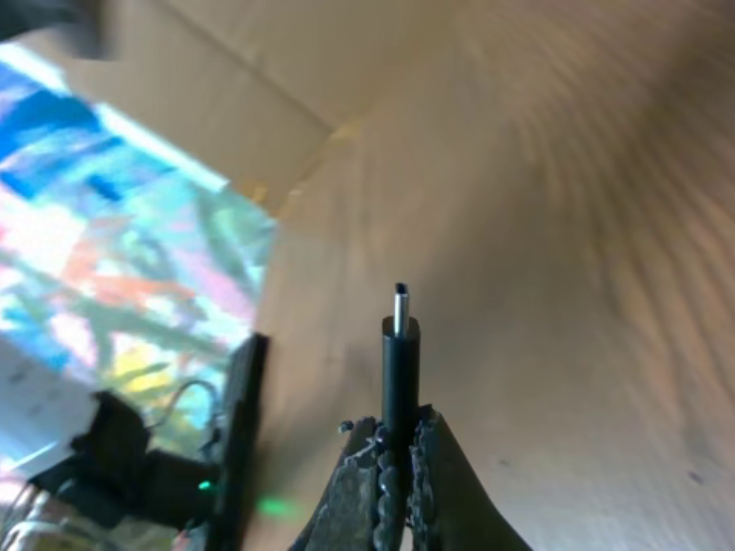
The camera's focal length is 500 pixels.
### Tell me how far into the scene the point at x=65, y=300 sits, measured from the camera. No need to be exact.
1.12 m

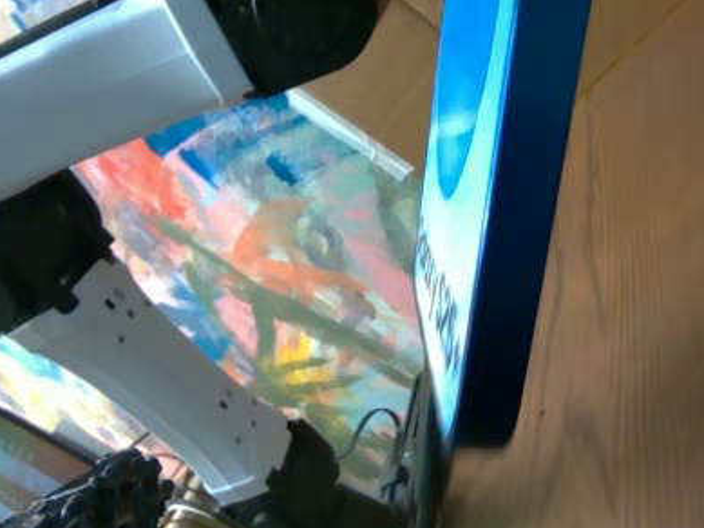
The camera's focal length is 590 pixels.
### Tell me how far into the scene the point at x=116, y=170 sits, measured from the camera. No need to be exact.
1.14 m

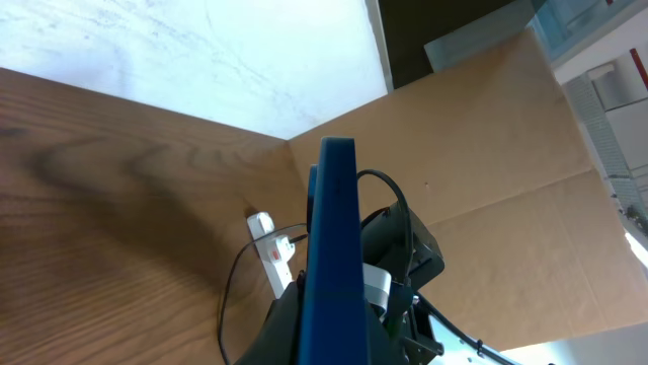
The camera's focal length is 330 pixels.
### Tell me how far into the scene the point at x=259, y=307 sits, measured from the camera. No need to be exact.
0.59 m

